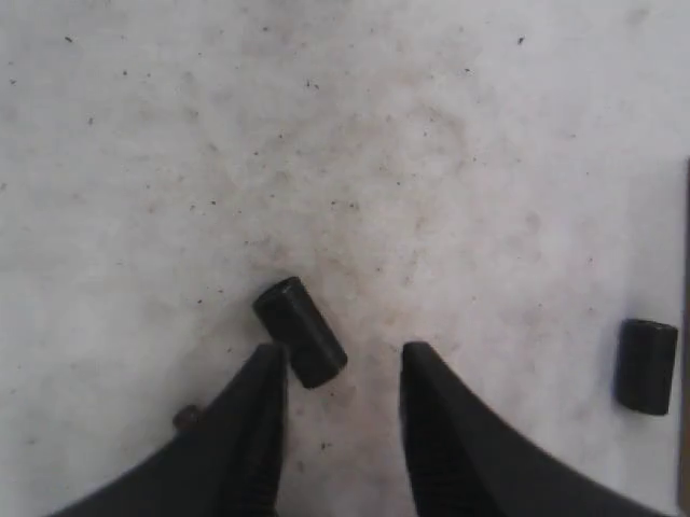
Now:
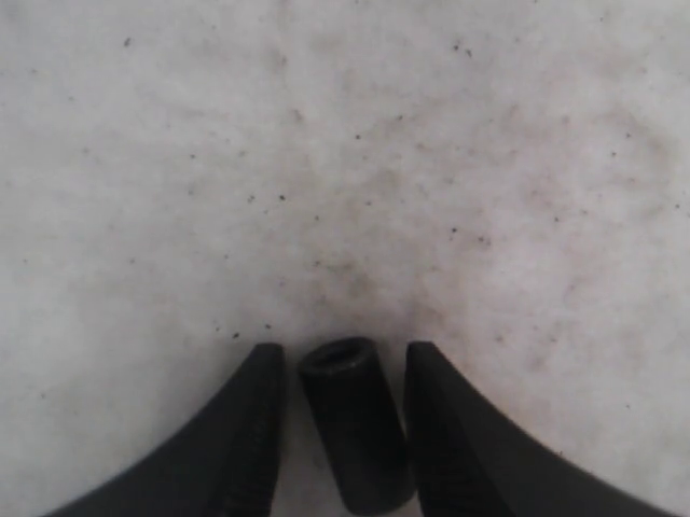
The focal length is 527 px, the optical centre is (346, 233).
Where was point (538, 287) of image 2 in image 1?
[396, 229]
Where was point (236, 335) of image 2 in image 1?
[200, 301]
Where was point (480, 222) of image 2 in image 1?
[349, 194]
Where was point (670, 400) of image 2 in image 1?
[501, 287]
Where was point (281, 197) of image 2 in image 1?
[213, 202]
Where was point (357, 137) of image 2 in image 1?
[255, 154]
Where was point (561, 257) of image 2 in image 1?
[407, 207]
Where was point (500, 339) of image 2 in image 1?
[379, 269]
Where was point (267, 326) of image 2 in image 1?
[220, 291]
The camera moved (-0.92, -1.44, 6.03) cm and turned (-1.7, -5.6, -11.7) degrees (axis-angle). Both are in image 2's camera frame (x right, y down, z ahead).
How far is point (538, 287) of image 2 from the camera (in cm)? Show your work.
Same point in image 1: (396, 229)
Lens distortion: small
Corrected for the turn = (396, 229) rotated by (1.7, 5.6, 11.7) degrees = (450, 229)
Parallax in x = 450 - 538 = -88 px
Pixels from centre = 450 - 346 = 104 px
Depth = (focal length * move right - pixels from centre * move ahead) / parallax = (527 * (-0.92) - 104 * 6.03) / (-88) = (-484.84 - 627.12) / (-88) = -1111.96 / (-88) = 12.6 cm
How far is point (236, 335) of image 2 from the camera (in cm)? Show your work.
Same point in image 1: (200, 301)
Lens distortion: small
Corrected for the turn = (200, 301) rotated by (1.7, 5.6, 11.7) degrees = (245, 259)
Parallax in y = 259 - 335 = -76 px
Pixels from centre = 259 - 233 = 26 px
Depth = (focal length * move down - pixels from centre * move ahead) / parallax = (527 * (-1.44) - 26 * 6.03) / (-76) = (-758.88 - 156.78) / (-76) = -915.66 / (-76) = 12.0 cm
